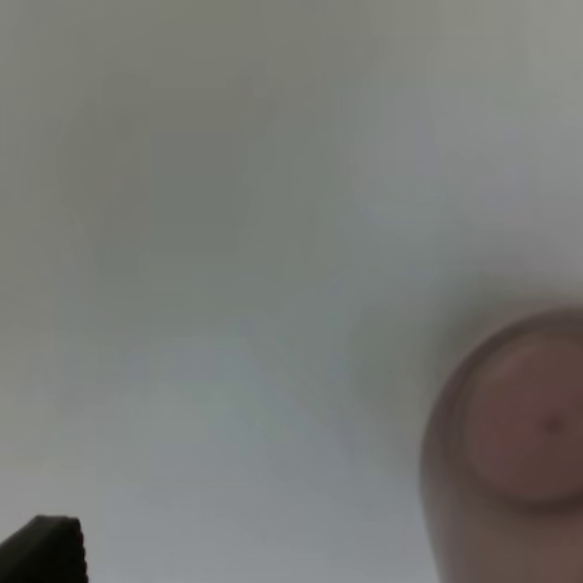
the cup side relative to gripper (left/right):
Right.
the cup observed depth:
18.0 cm.
